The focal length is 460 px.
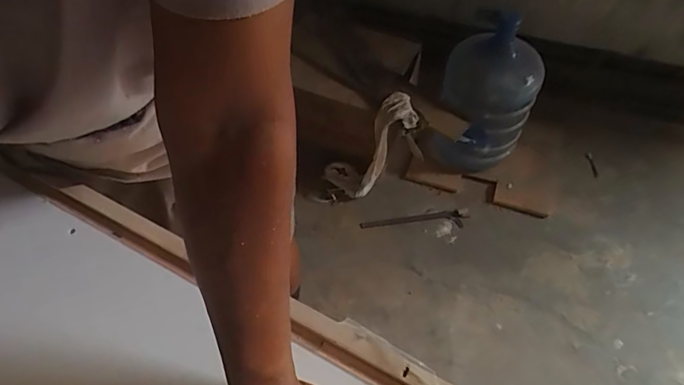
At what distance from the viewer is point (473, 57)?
4.715 ft

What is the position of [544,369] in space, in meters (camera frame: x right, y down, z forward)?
(0.540, 0.474, 1.236)

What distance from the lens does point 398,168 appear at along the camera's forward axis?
159.1cm

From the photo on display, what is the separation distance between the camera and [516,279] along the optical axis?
1310 mm

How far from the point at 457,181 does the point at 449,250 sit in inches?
10.26

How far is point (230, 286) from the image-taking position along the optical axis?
1.016 ft

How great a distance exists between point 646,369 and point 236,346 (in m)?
1.261

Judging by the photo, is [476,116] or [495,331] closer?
[495,331]

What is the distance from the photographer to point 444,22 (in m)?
1.655

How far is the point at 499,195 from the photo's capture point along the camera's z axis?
1563mm

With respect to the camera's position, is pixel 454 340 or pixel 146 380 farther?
pixel 454 340

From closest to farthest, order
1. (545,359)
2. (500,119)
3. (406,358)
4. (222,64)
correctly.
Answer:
1. (222,64)
2. (406,358)
3. (545,359)
4. (500,119)

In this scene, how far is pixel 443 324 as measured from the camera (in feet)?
4.195

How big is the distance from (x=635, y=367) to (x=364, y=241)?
0.791 m

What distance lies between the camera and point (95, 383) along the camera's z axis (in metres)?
0.470

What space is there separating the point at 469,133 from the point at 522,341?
626mm

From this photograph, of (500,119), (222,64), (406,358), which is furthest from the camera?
(500,119)

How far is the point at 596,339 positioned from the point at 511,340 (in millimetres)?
274

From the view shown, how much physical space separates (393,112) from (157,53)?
1.081m

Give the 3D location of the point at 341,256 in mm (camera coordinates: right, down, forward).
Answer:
(-1, 192, 1385)

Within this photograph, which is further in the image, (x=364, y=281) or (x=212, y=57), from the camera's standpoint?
(x=364, y=281)

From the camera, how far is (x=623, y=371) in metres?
1.214

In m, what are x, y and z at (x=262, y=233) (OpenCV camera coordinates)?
(-0.052, 0.026, 0.300)
